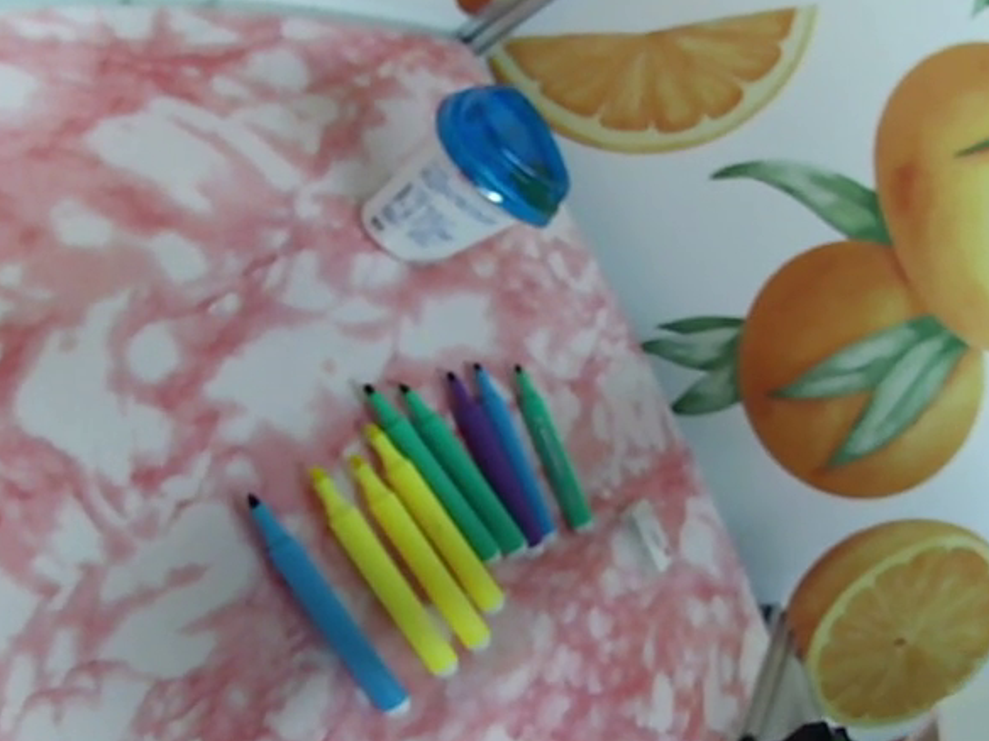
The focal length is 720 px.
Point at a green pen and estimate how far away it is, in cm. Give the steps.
Position in the image: (541, 428)
Edge pixels: (516, 368), (584, 527)
Apparent size = √((584 - 516)² + (527 - 368)²) = 173 px
True size ≈ 11.8 cm
Depth = focal length · true size / apparent size = 720 · 11.8 / 173 = 49.1 cm
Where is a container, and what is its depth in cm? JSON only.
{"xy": [490, 171], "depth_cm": 37.2}
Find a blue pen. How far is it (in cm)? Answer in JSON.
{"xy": [287, 554], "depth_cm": 30.7}
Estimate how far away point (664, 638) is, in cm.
53.8
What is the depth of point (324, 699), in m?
0.306
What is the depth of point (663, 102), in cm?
63.8
